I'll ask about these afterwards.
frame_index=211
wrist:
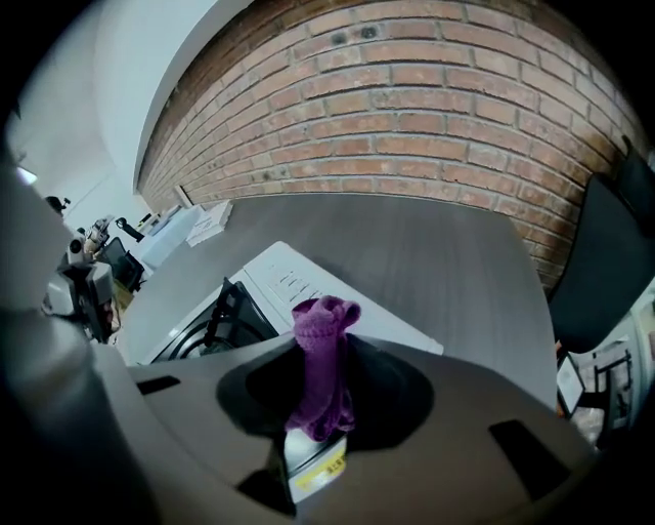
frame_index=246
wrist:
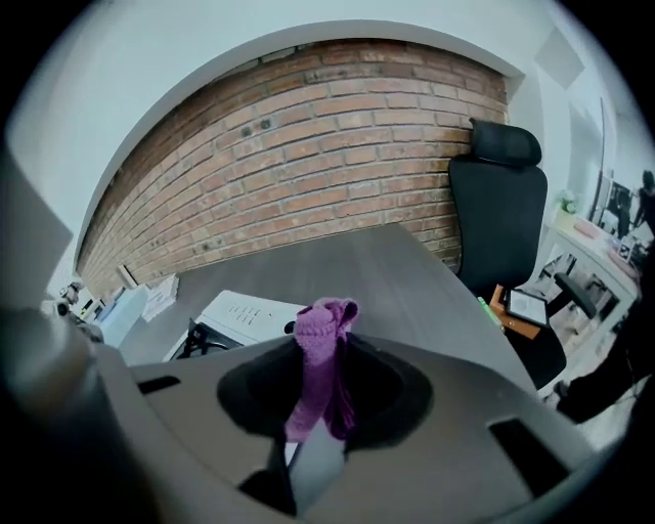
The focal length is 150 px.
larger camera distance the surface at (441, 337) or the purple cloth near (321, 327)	the surface at (441, 337)
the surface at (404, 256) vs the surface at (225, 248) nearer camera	the surface at (404, 256)
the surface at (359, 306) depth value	30.3 centimetres
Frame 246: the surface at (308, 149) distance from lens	44.4 centimetres
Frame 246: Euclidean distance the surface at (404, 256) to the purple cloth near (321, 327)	38.8 centimetres
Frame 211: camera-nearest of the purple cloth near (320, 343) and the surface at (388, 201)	the purple cloth near (320, 343)
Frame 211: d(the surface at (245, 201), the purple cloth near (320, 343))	79.3 centimetres
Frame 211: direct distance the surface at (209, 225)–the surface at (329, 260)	52.0 centimetres
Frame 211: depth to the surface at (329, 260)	31.5 centimetres
